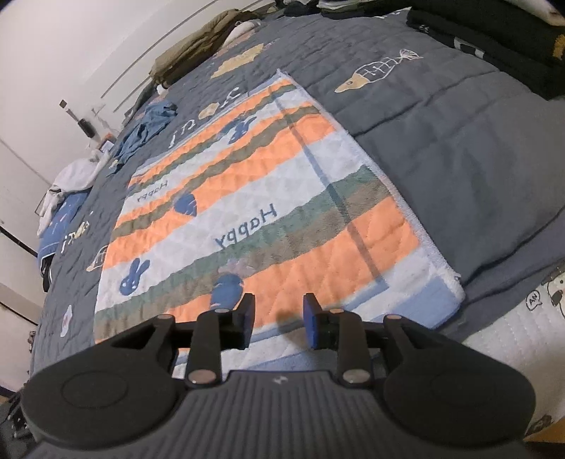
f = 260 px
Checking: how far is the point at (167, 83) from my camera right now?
119.8 centimetres

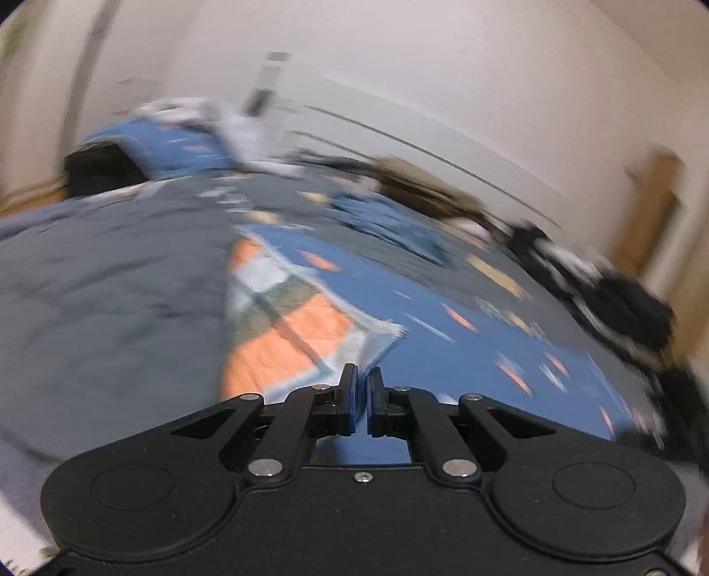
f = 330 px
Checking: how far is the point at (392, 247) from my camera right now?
72.8 centimetres

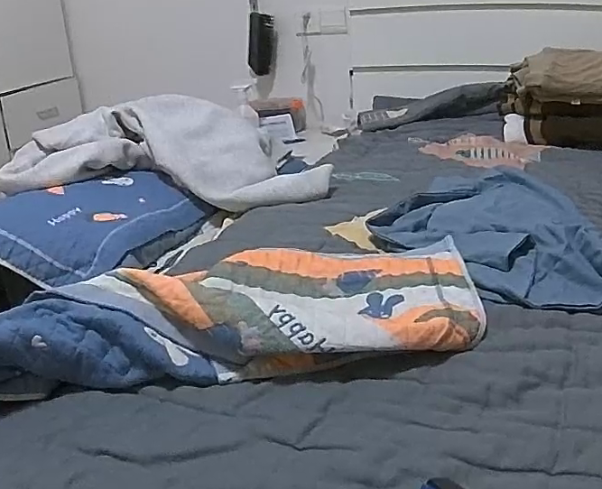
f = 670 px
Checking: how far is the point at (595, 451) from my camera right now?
43.2 centimetres

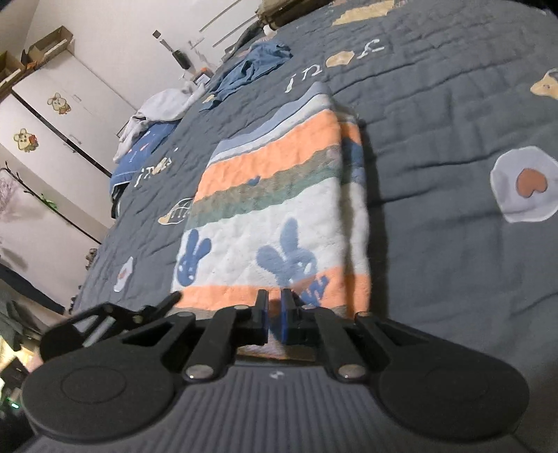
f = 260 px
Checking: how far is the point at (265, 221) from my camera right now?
16.8 centimetres

